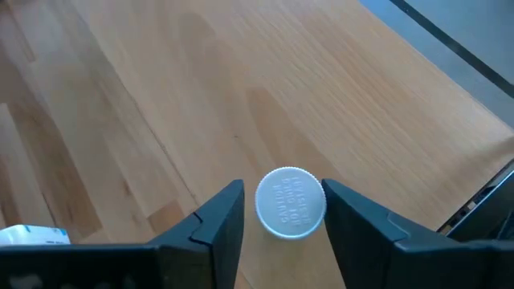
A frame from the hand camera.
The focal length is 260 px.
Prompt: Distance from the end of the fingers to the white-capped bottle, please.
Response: ~1.3cm.

